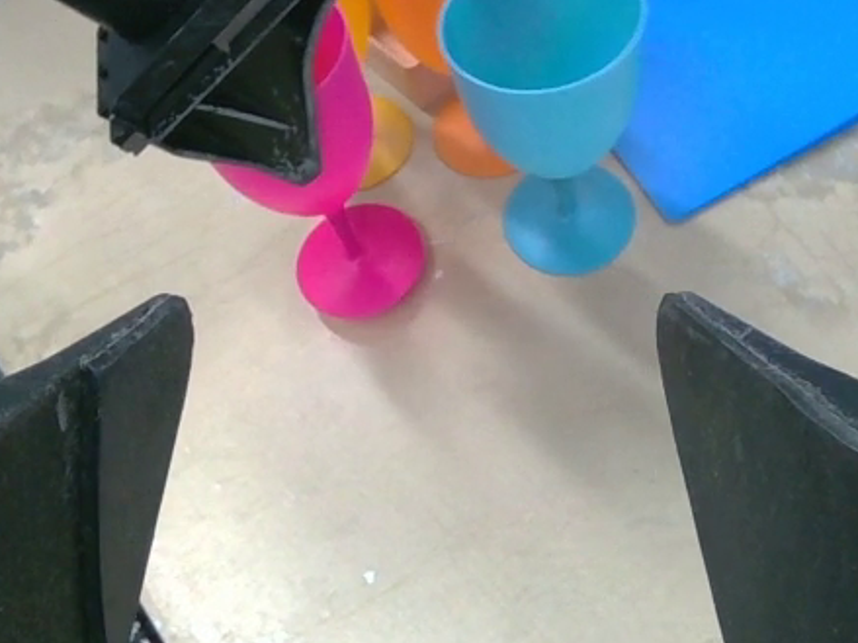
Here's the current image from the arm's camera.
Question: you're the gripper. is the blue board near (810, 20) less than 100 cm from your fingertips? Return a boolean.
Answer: True

